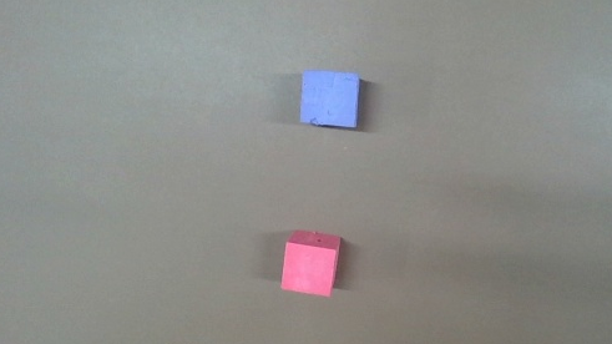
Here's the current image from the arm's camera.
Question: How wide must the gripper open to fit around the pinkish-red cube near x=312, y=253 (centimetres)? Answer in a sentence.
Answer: In reality, the pinkish-red cube near x=312, y=253 is 6.2 cm wide.

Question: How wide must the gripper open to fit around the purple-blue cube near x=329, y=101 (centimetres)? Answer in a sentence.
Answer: In reality, the purple-blue cube near x=329, y=101 is 6.1 cm wide.

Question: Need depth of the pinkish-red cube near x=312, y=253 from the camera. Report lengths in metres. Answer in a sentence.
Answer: The camera is separated from the pinkish-red cube near x=312, y=253 by 0.566 m.

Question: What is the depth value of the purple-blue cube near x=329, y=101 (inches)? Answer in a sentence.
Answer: Relative to the camera, the purple-blue cube near x=329, y=101 sits at a depth of 21.1 in.

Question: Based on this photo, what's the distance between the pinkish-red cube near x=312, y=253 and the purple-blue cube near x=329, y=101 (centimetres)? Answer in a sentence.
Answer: Measured point to point, the pinkish-red cube near x=312, y=253 and the purple-blue cube near x=329, y=101 are 17.6 cm apart.

